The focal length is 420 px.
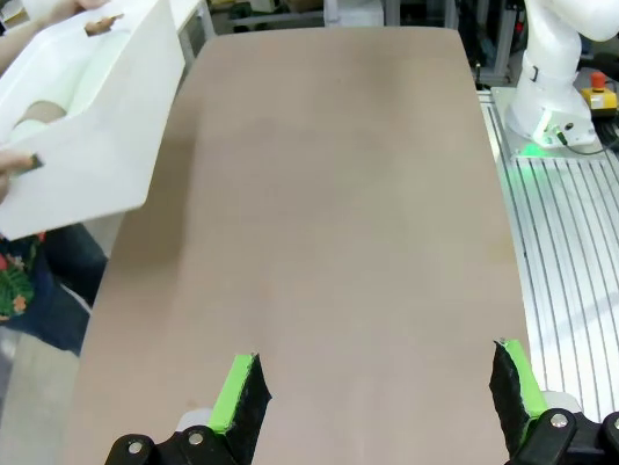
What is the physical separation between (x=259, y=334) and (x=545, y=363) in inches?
17.45

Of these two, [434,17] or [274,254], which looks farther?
[434,17]

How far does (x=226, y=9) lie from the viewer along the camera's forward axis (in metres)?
2.145

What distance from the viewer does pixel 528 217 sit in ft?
2.375

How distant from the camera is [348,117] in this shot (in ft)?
2.372

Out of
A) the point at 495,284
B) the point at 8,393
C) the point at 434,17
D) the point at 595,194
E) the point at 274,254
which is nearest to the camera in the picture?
the point at 495,284

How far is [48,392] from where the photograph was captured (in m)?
1.448

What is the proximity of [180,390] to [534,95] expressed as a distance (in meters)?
0.833

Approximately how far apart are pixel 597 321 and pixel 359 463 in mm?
478

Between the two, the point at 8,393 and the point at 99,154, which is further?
the point at 8,393

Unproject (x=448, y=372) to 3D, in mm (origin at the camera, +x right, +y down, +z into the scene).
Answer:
(161, 165, 458)

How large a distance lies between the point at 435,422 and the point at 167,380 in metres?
0.330

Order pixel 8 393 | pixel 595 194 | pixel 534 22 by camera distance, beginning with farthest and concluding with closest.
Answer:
1. pixel 8 393
2. pixel 595 194
3. pixel 534 22

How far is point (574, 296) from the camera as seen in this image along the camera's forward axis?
621mm

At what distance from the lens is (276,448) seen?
43.5 centimetres

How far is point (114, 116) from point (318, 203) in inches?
12.79

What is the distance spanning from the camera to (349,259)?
22.17 inches

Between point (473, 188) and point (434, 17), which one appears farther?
point (434, 17)

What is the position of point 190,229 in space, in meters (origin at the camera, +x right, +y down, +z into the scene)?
(-0.182, -0.005, 0.628)

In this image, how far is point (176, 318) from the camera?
0.545 meters

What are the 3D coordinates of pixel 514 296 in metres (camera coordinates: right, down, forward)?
(0.264, 0.083, 0.497)

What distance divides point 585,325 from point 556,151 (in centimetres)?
39.7

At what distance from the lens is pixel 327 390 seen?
0.467 m
